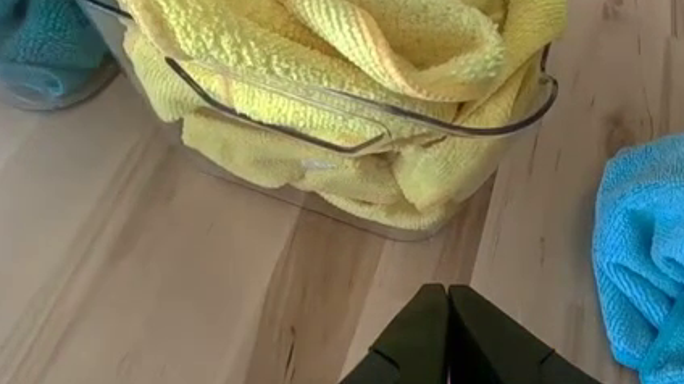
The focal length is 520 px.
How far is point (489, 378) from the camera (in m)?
0.071
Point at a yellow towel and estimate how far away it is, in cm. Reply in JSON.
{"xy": [405, 15], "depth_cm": 14.5}
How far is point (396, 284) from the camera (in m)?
0.237
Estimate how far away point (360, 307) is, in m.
0.230
